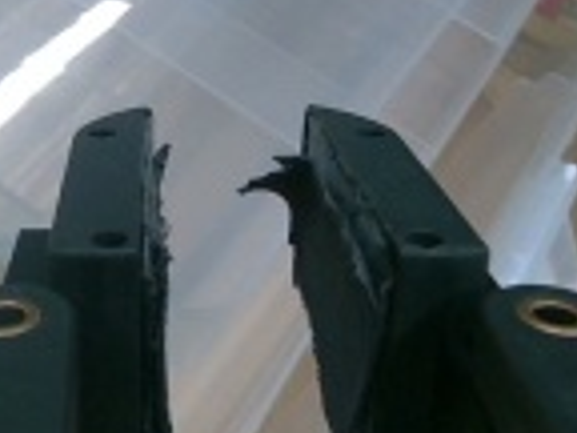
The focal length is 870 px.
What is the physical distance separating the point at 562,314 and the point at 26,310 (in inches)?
1.88

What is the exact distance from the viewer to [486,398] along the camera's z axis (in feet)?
0.254

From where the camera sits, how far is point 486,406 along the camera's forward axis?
79mm

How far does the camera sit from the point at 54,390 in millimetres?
66

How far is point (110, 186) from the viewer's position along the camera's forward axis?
9.4 centimetres

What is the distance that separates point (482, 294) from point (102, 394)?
37 mm

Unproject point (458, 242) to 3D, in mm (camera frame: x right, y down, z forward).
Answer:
(16, 2, 87)

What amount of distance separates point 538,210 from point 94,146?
193mm

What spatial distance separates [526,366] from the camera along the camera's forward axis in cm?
7.3

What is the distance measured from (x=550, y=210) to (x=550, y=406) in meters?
0.213

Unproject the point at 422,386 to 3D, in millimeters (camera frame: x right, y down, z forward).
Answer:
(13, 17, 88)

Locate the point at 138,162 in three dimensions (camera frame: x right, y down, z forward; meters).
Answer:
(-0.018, -0.006, 0.100)

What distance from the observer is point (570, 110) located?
301mm

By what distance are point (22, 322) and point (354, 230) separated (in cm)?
3.7

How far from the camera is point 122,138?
10.8 centimetres

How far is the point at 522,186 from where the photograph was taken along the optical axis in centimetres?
28.1

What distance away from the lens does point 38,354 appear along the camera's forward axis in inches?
2.74
